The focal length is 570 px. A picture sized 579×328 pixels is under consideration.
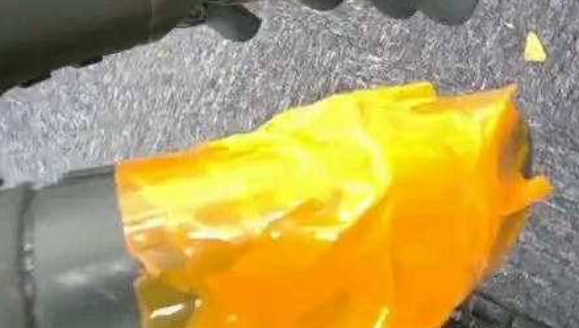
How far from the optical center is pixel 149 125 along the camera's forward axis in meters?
0.97

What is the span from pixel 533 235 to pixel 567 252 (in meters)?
0.04

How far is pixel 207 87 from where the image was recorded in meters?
0.90

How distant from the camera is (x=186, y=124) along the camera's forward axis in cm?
92.5

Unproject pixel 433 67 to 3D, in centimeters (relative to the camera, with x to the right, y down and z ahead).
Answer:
(18.0, -12.0, 68.7)

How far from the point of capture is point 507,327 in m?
0.60

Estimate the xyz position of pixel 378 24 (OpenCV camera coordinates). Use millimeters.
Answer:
(118, -185, 737)

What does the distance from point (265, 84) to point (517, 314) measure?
465 millimetres

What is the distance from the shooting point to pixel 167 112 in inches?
37.40

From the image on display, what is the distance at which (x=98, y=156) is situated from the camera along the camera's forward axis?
1.05 metres

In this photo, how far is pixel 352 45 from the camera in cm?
75.7

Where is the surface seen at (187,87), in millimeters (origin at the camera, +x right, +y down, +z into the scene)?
(-164, -125, 929)

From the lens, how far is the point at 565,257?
58.3 centimetres

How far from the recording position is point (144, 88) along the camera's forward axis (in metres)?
0.99
